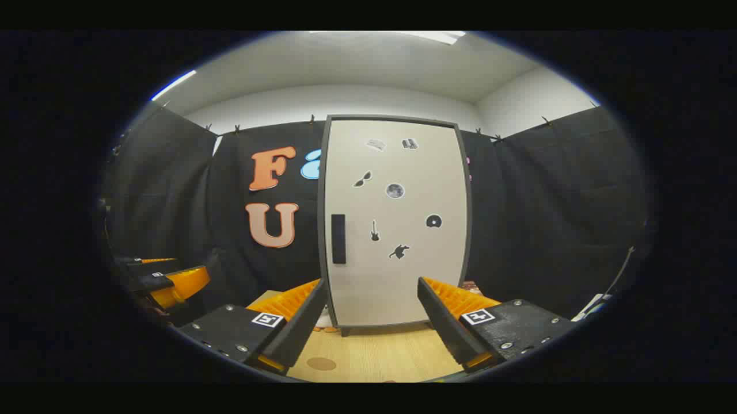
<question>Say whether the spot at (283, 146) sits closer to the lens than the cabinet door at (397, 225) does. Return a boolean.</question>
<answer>false</answer>
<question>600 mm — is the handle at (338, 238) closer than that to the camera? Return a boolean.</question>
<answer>true</answer>
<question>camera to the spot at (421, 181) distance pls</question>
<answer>around 455 mm</answer>
